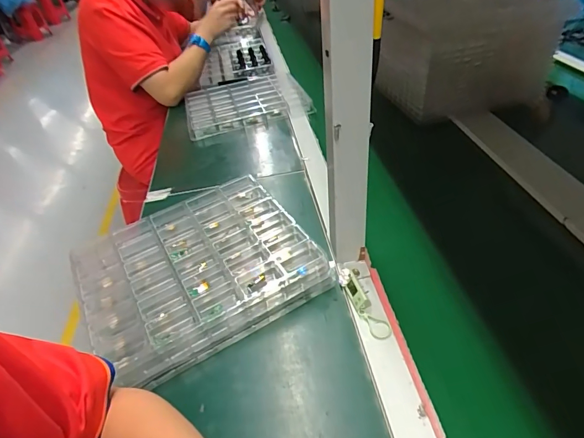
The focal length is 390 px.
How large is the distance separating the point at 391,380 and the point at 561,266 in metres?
0.352

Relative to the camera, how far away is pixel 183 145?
1.025m

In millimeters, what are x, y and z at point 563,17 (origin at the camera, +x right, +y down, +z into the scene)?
(487, -361, 695)

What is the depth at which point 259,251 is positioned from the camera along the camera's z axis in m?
0.526

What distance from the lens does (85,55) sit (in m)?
1.003

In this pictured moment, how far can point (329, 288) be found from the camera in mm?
507

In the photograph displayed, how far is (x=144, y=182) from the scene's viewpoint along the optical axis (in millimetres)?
1215

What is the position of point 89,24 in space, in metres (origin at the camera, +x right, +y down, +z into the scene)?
(-0.484, -0.465, 0.926)

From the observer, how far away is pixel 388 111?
0.841 metres

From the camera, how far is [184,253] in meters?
0.540

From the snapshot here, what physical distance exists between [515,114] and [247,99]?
62.7 centimetres

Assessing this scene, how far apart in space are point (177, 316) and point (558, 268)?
0.550m

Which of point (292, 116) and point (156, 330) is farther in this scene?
point (292, 116)

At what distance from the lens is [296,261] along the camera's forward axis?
0.518 meters

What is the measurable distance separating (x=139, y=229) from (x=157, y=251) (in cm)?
5.8

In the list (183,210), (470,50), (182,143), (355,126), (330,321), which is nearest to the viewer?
(355,126)

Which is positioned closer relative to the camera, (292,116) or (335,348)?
(335,348)

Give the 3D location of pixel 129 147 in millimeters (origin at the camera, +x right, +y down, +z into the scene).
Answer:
(-462, -204, 1104)

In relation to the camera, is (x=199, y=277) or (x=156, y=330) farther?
(x=199, y=277)

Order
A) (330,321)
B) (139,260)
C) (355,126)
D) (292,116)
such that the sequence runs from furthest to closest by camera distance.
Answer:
(292,116)
(139,260)
(330,321)
(355,126)

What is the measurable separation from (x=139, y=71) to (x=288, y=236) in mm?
683

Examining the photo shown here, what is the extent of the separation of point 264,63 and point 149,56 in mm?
314

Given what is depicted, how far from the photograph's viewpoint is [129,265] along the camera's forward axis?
0.538 meters
